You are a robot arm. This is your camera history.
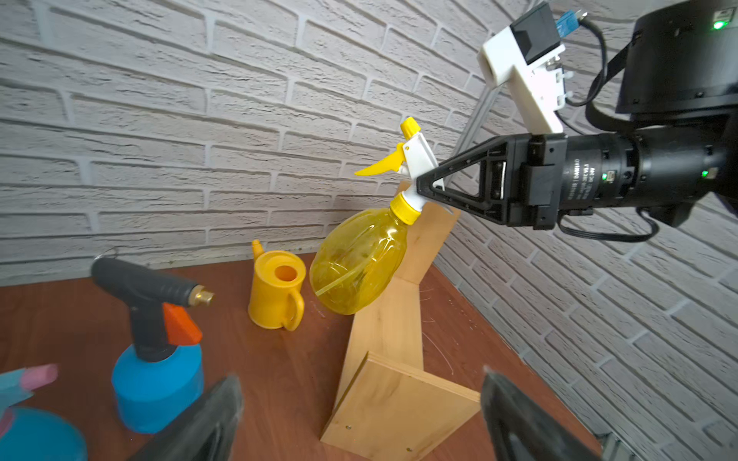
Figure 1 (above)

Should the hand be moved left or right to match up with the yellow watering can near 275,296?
left

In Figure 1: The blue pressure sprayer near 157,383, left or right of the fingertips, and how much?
9.6 inches to the left

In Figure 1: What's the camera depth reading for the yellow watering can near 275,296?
approximately 18.6 inches

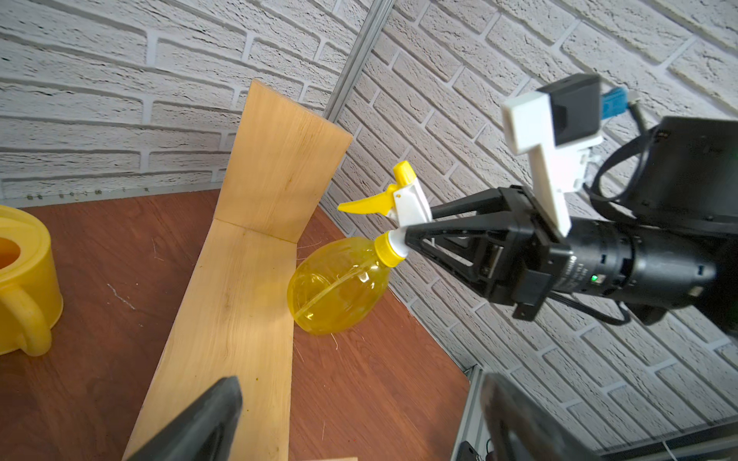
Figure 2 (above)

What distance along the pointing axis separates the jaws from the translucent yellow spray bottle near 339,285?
approximately 5.6 inches

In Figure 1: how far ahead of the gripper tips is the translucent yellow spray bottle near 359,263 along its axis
approximately 6.5 inches

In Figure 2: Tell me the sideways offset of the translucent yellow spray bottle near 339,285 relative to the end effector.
0.9 inches to the left

